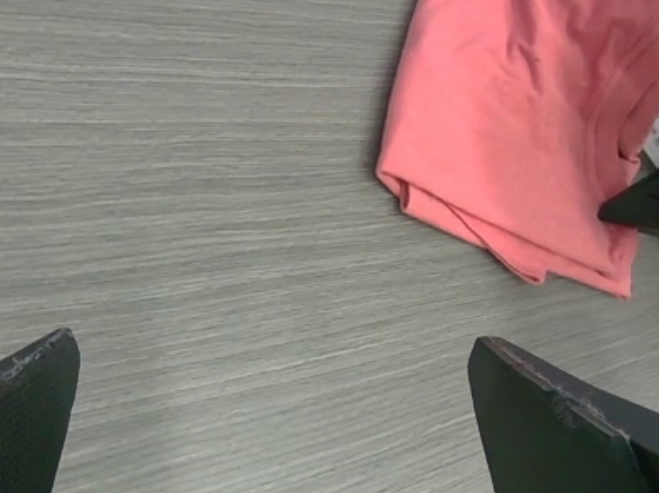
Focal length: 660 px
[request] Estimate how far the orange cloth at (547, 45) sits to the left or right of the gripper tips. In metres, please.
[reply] 0.185 to the right
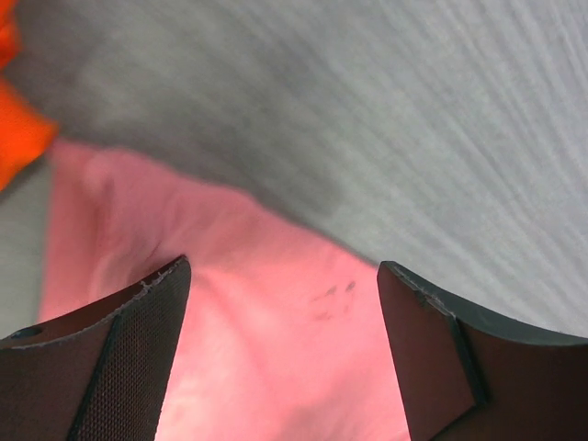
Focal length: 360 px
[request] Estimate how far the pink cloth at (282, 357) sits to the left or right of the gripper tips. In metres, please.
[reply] 0.004 to the left
